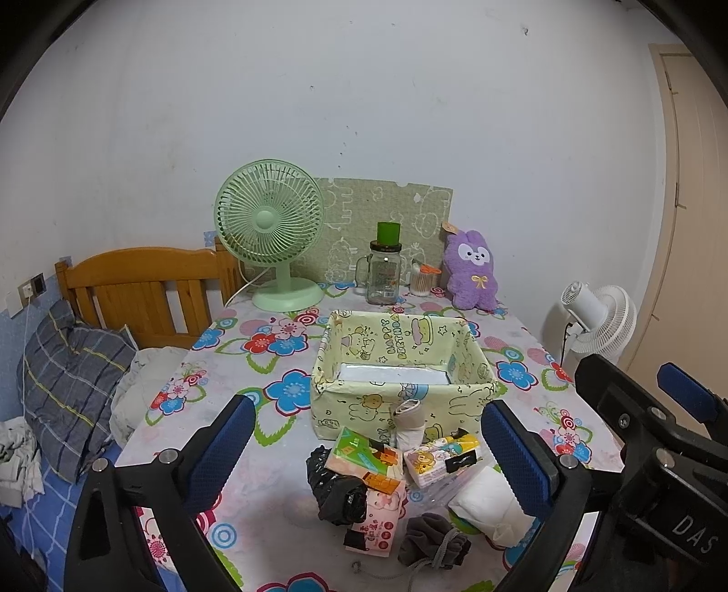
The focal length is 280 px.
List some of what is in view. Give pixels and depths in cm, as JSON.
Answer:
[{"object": "pale yellow cartoon-print fabric box", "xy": [401, 364], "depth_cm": 41.7}]

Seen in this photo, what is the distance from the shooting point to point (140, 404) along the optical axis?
39.4 cm

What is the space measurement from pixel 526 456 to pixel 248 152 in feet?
2.560

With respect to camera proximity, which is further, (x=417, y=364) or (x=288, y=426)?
(x=417, y=364)

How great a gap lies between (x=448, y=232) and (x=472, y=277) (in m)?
0.146

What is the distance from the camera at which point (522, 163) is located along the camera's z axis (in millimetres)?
621

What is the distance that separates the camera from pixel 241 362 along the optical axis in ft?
1.390

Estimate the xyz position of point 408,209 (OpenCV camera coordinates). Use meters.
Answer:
(0.107, -0.283, 0.686)

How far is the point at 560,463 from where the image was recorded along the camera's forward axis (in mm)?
62

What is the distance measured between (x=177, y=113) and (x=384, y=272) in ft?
2.465

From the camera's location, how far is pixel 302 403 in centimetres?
35.9

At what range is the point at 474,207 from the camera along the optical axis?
0.686 metres

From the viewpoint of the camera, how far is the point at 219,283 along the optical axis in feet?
2.392

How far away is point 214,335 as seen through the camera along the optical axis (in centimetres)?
48.9

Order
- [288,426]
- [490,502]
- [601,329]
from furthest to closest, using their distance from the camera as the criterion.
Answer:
[601,329] > [288,426] > [490,502]

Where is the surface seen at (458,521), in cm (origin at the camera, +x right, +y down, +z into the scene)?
(9.1, 20.2, 21.4)

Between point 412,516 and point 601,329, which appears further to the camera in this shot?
point 601,329

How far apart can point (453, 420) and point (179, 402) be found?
0.368 m
